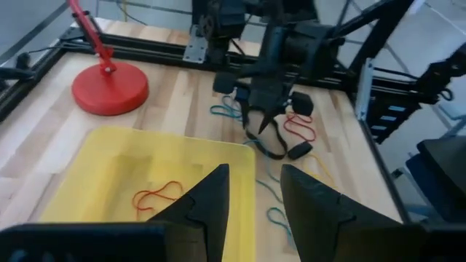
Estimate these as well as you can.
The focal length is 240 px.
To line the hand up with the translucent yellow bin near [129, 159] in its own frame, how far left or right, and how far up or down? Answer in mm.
193 mm to the left, then 126 mm down
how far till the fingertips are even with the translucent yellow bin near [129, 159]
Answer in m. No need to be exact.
Roughly 0.27 m
